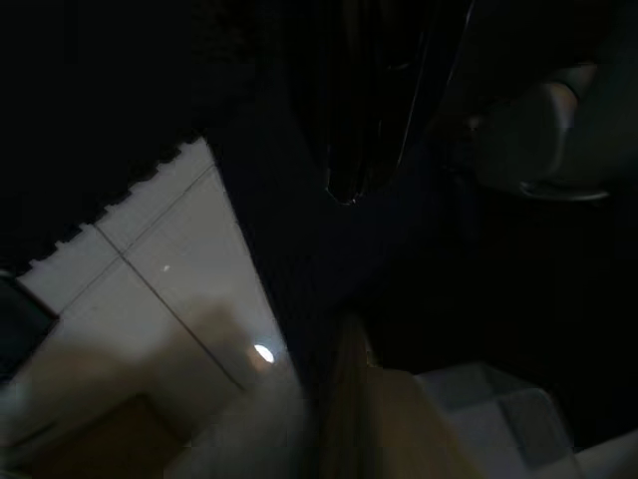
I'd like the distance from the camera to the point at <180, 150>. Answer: Its depth is about 663 mm.
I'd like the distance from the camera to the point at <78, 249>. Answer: Its depth is about 654 mm.
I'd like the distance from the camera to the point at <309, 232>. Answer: Its depth is about 634 mm.
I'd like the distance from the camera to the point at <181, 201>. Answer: Its depth is about 655 mm.
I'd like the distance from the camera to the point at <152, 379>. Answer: Its depth is about 658 mm.
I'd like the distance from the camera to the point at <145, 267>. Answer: Its depth is about 651 mm.
